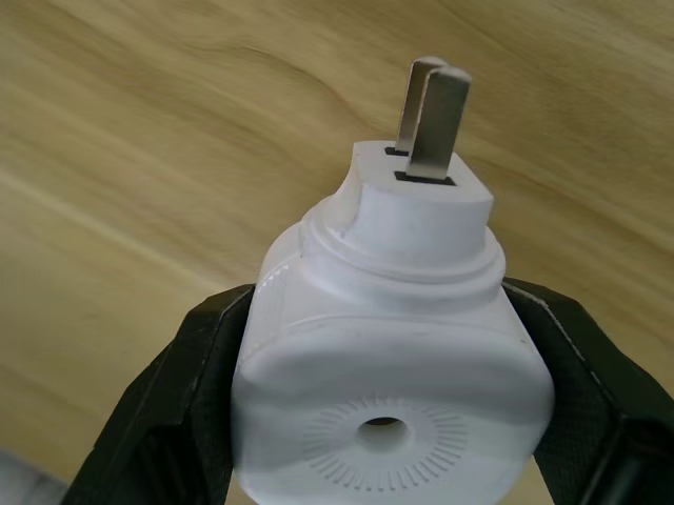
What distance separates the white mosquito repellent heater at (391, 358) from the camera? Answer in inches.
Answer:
About 2.5 in.
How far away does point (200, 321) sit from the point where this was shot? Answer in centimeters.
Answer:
Roughly 7.5 cm from the viewpoint.
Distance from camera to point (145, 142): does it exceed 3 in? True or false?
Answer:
true
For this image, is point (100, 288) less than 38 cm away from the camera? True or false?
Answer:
true
